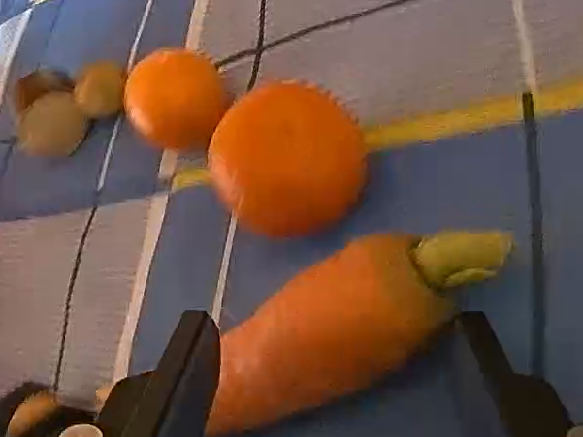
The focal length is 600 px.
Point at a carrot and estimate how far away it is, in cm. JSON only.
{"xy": [334, 338], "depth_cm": 11.9}
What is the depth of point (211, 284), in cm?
17.7
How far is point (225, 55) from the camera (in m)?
0.22
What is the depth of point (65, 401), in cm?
19.0
